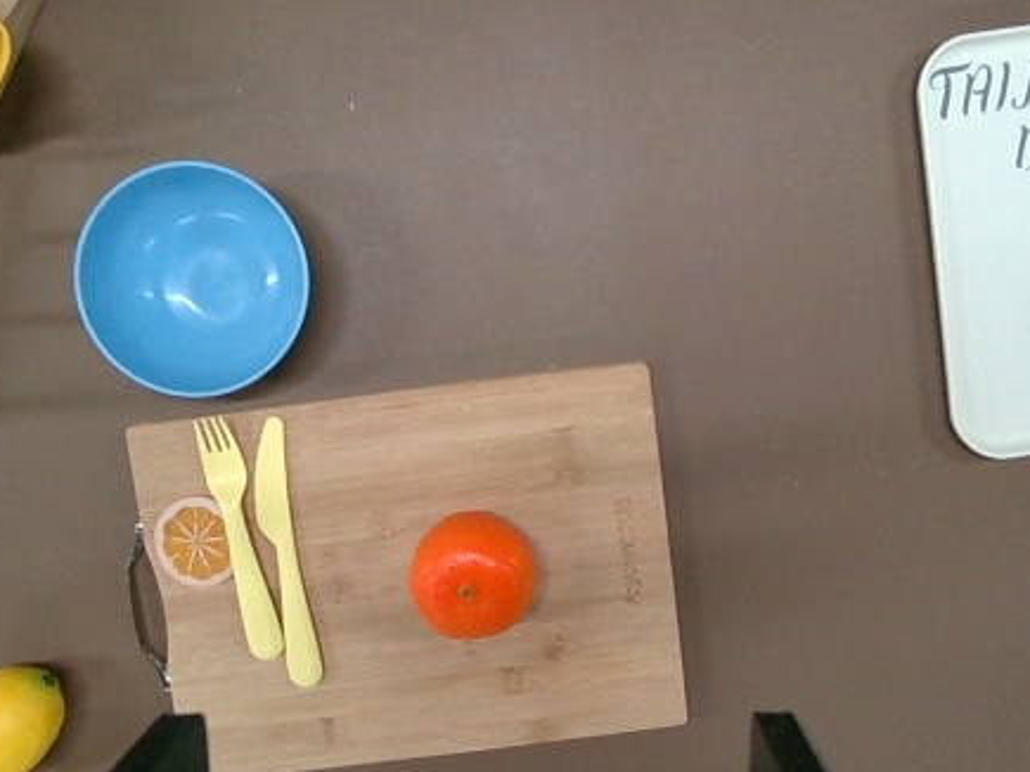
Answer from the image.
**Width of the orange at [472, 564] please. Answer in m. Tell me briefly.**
Somewhere near 0.073 metres.

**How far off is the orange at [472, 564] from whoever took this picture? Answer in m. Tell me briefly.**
Around 0.524 metres.

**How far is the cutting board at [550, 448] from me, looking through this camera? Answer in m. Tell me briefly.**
Somewhere near 0.574 metres.

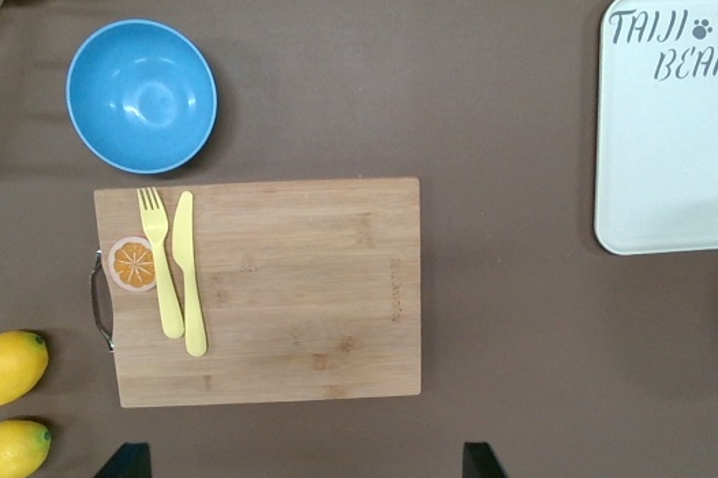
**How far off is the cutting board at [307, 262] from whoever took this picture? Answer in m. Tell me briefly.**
Around 0.550 metres.

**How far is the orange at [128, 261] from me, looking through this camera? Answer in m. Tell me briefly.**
Somewhere near 0.541 metres.

